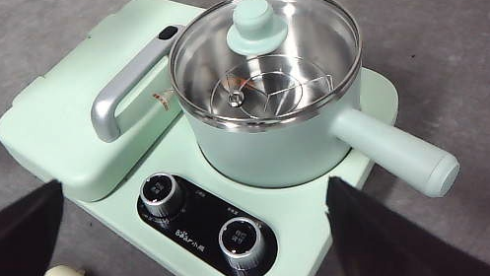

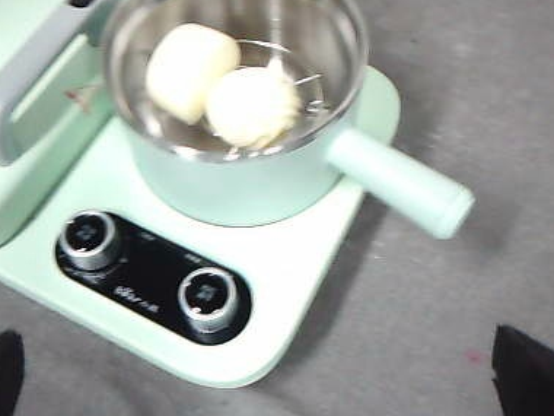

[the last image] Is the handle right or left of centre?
left
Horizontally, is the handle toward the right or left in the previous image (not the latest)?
left
